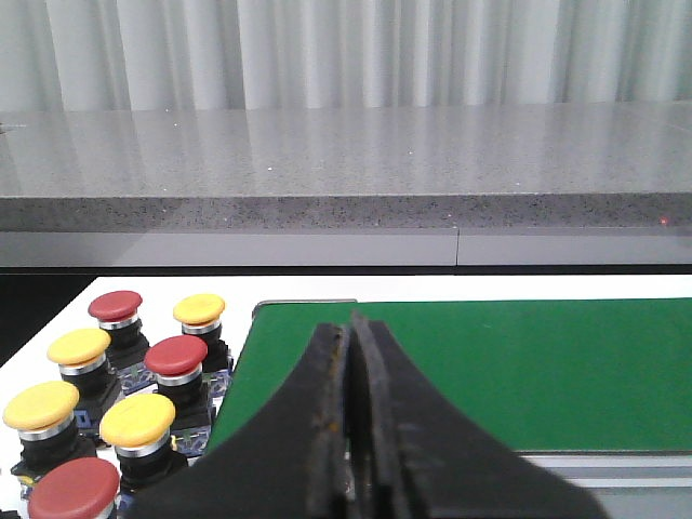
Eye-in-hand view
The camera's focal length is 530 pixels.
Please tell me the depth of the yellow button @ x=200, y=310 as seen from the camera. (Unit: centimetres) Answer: Approx. 39.2 centimetres.
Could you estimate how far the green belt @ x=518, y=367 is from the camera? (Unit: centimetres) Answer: Approx. 32.3 centimetres.
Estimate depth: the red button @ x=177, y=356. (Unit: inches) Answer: Approx. 13.3 inches.
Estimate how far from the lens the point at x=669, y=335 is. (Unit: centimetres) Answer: Approx. 34.8 centimetres.
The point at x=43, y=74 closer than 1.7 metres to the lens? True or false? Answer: True.
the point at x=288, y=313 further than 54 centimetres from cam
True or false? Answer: False.
